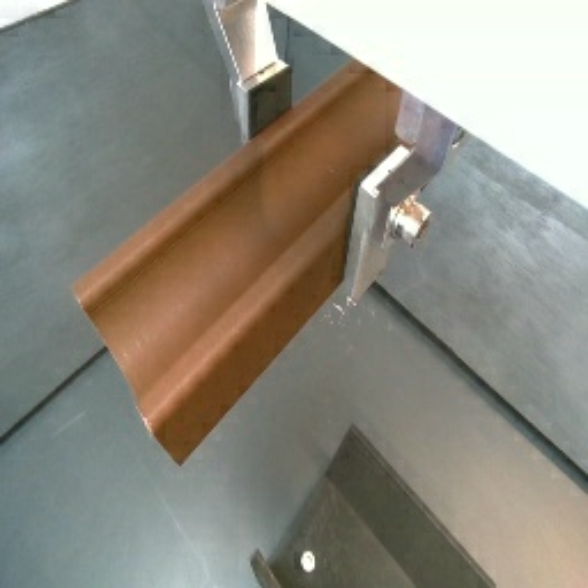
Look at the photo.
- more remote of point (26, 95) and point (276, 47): Point (276, 47)
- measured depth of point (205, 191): 121 mm
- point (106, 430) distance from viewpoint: 310 mm
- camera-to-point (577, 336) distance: 294 mm
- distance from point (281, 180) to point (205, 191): 28 mm
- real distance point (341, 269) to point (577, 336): 274 mm
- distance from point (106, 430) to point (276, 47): 358 mm
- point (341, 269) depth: 135 mm
